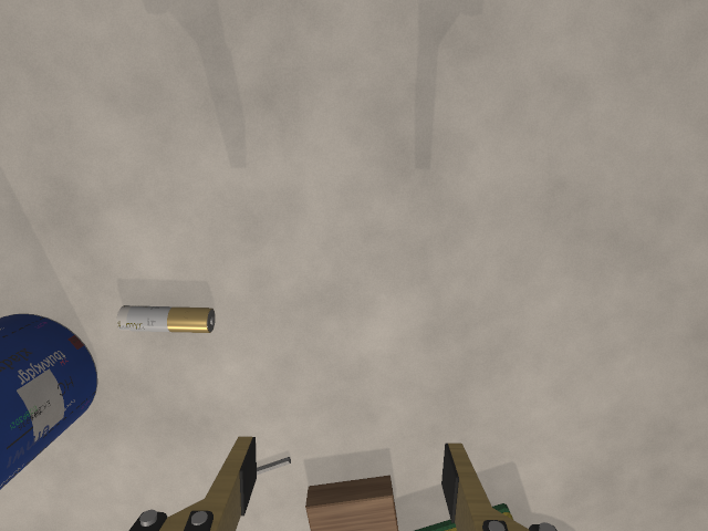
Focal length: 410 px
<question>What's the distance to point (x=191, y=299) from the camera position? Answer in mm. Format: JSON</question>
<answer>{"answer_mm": 239}</answer>
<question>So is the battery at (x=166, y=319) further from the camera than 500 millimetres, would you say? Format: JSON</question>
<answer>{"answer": false}</answer>
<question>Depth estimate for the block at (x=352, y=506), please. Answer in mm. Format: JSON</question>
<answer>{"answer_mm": 250}</answer>
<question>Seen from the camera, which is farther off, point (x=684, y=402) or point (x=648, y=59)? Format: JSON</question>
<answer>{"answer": "point (x=684, y=402)"}</answer>
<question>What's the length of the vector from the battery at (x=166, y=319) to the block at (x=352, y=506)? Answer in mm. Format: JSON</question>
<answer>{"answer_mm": 157}</answer>
